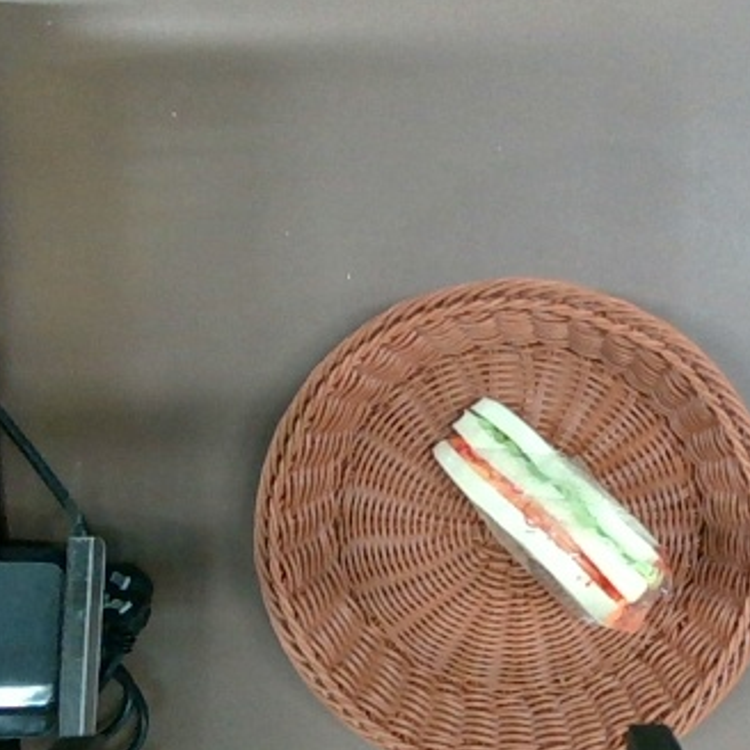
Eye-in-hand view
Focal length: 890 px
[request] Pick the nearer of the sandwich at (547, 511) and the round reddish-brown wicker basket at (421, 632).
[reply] sandwich
